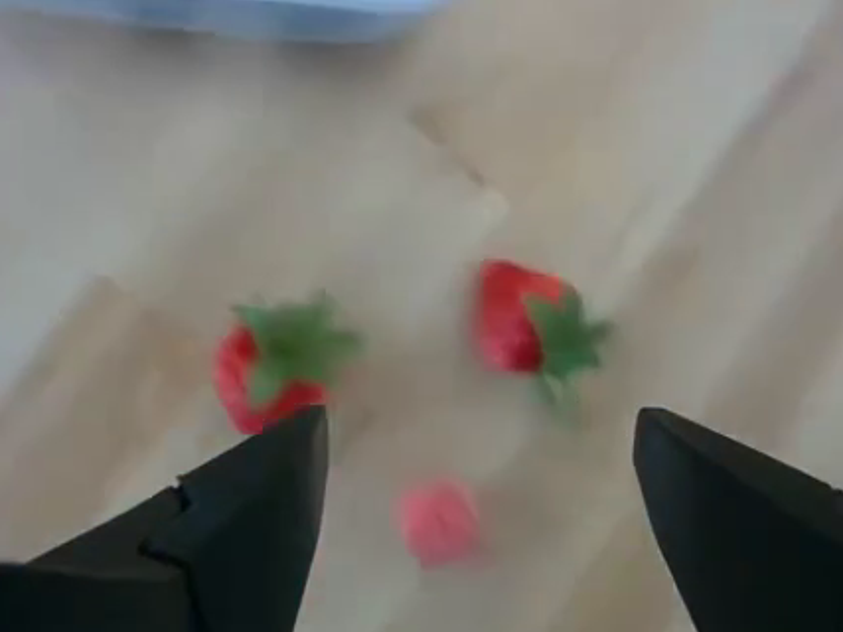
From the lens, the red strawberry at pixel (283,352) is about 18 centimeters away.
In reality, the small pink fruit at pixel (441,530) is 2 centimeters wide.
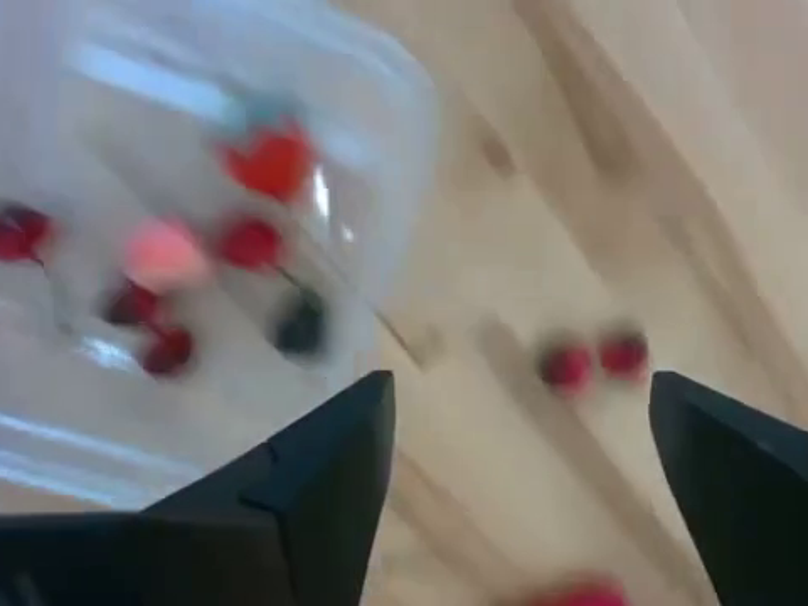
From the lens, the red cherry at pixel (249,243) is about 23 centimeters away.
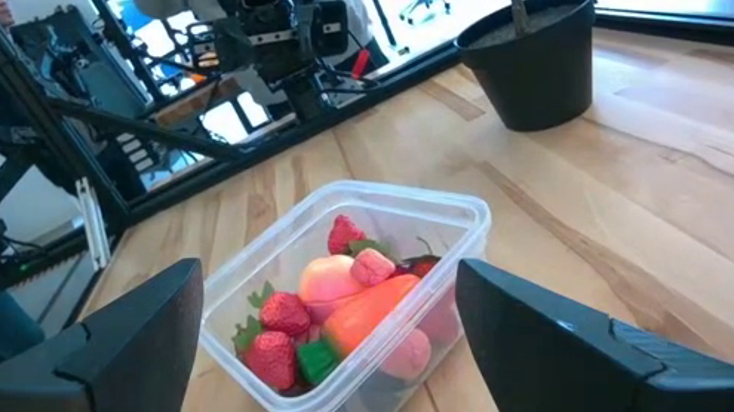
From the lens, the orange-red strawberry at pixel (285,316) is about 31 centimeters away.
